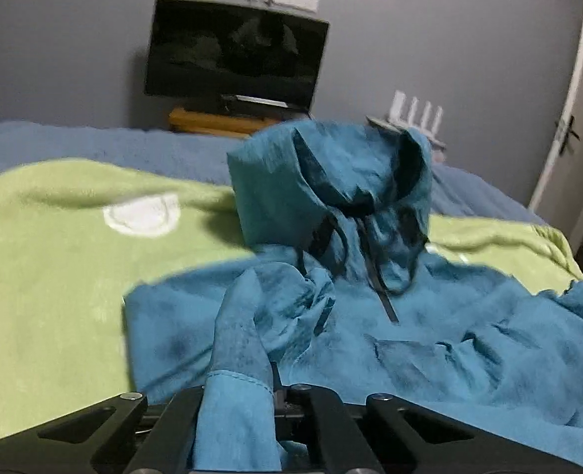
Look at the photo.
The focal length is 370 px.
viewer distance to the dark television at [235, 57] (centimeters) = 165.8
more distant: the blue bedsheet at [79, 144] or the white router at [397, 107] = white router
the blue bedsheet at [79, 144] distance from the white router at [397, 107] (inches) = 66.2
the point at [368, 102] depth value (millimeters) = 1867
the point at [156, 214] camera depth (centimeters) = 45.0
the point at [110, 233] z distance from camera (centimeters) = 38.8
